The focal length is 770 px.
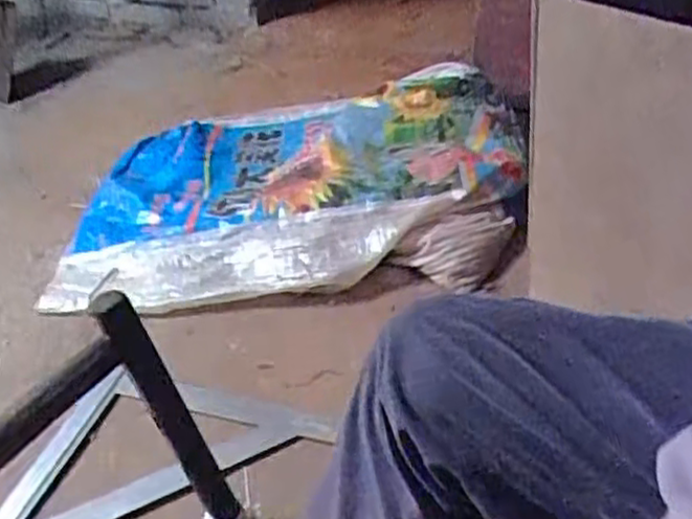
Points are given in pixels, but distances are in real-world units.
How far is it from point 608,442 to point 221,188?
1025mm

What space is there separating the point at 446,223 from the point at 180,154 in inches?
22.41

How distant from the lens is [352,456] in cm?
59.1

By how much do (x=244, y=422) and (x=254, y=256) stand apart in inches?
11.87

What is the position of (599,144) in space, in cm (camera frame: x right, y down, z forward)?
(31.8, -14.4, 96.2)

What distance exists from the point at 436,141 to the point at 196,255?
47.5cm

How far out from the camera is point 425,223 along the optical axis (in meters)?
1.209

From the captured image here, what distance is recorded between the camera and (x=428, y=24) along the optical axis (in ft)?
6.235

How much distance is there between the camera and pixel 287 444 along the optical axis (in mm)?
1038

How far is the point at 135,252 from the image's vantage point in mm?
1321

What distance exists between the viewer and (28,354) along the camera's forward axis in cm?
124.2

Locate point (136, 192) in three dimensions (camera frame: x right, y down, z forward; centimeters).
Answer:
(-39.9, -12.9, 146.6)

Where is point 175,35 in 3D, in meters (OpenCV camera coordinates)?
(-0.441, -0.581, 1.987)

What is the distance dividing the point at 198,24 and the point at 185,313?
1052 mm

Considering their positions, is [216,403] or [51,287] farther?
[51,287]

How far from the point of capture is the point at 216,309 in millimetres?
1214

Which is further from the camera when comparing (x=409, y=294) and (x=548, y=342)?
(x=409, y=294)

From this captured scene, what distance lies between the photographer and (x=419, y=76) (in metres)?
1.499

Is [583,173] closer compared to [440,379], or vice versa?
[440,379]

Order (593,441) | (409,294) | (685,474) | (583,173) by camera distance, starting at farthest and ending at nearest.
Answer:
(409,294) → (583,173) → (593,441) → (685,474)

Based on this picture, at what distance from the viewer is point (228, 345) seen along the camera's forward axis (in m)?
1.166

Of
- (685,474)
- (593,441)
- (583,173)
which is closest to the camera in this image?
(685,474)

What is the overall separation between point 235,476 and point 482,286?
0.480m
